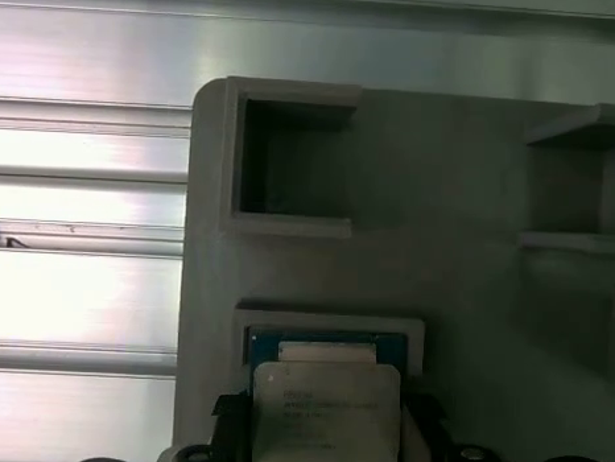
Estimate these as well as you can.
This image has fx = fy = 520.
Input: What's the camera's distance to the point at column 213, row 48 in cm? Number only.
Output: 17
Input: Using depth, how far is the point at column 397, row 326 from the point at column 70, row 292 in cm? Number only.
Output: 11
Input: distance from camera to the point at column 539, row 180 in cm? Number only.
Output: 17
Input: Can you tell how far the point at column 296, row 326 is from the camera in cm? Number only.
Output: 15
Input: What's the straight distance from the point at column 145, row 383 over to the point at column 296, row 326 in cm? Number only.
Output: 6
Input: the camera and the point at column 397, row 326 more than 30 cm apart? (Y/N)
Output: N
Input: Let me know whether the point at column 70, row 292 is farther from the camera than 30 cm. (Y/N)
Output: N
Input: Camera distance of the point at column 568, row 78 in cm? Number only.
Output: 18
